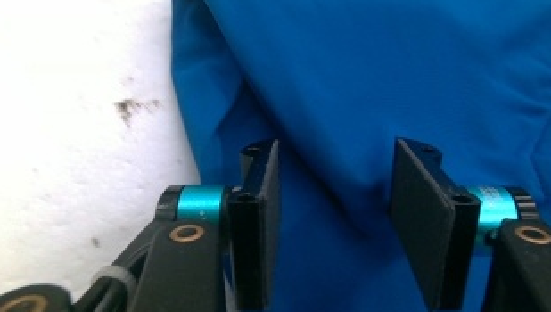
200 millimeters: is the point at column 104, row 230 farther than that from the camera? True or false?
Answer:
false
How much further from the camera does the point at column 136, row 13 appear to be than the point at column 266, row 107? Reply in plain English.
Answer:
With the point at column 266, row 107 set to zero depth, the point at column 136, row 13 sits at 33 millimeters.
I need to know which of the point at column 95, row 164 and the point at column 314, row 273 is farther from the camera. Reply in plain English.
Answer:
In terms of distance to the camera, between the point at column 95, row 164 and the point at column 314, row 273 the larger belongs to the point at column 95, row 164.
Compute the depth of the point at column 357, row 279 in camera coordinates. Reply in plain English.
Answer:
The point at column 357, row 279 appears at a camera distance of 99 millimeters.
How far does the point at column 352, row 166 sit from the point at column 314, row 273? Reply in plain English.
Answer:
The direct distance between the point at column 314, row 273 and the point at column 352, row 166 works out to 31 millimeters.
Guess how far the point at column 352, row 166 is from the lens. Reply in plain English.
Answer:
The point at column 352, row 166 has a depth from the camera of 108 millimeters.
